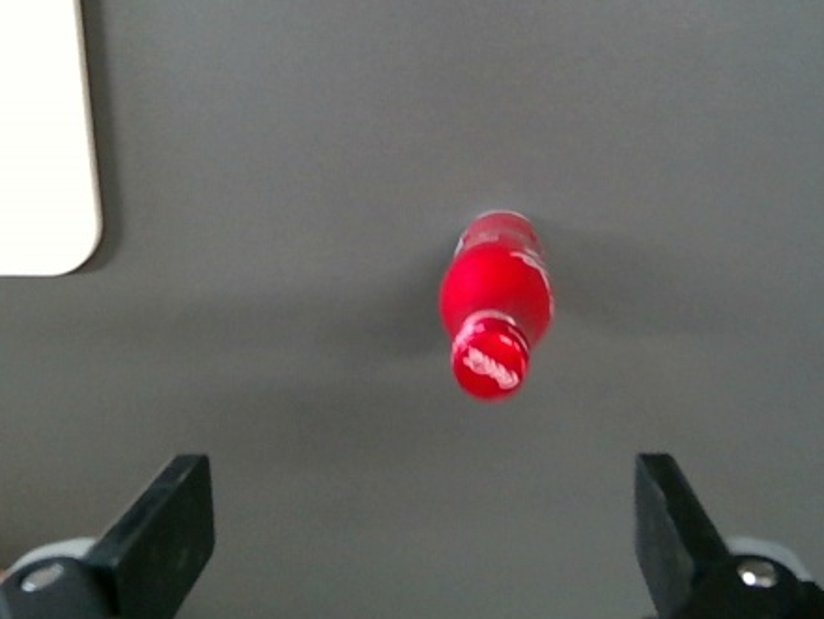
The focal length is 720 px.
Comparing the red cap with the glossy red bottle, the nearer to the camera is the red cap.
